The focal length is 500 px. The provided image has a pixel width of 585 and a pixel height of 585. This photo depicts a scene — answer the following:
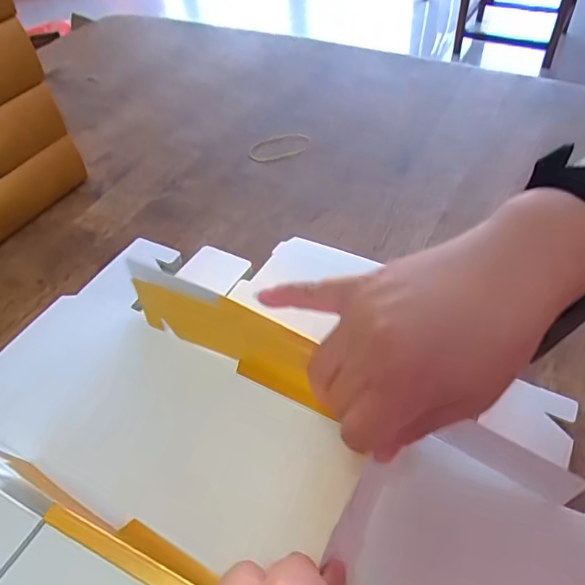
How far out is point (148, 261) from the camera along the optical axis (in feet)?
1.318

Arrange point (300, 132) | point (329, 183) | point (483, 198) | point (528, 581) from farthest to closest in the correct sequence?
point (300, 132), point (329, 183), point (483, 198), point (528, 581)

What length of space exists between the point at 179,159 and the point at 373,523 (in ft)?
1.324

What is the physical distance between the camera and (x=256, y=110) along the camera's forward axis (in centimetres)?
55.7

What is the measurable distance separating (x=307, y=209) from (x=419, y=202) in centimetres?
10.1

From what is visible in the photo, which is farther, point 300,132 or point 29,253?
point 300,132

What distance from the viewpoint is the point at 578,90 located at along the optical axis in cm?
53.1

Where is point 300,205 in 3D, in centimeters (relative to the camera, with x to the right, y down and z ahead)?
(0.7, -8.1, 46.0)

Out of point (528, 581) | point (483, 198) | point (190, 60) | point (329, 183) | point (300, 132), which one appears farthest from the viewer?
point (190, 60)

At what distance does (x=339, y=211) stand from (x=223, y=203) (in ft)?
0.364

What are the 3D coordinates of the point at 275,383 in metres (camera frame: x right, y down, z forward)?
(-0.011, 0.057, 0.310)

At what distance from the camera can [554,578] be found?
0.230m

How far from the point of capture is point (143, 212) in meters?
0.473

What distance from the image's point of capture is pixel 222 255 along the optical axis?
40.1 centimetres

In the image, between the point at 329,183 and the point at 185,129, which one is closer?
the point at 329,183

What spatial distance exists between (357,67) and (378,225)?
0.268m

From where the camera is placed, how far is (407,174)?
47.7 centimetres

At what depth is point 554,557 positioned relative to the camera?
0.770 feet

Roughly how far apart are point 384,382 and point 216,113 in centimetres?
45.0

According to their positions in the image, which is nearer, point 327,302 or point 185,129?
point 327,302

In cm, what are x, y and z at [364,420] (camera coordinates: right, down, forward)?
(3.2, 5.6, 21.9)

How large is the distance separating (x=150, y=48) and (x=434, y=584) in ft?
2.423

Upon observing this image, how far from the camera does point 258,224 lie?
451 millimetres
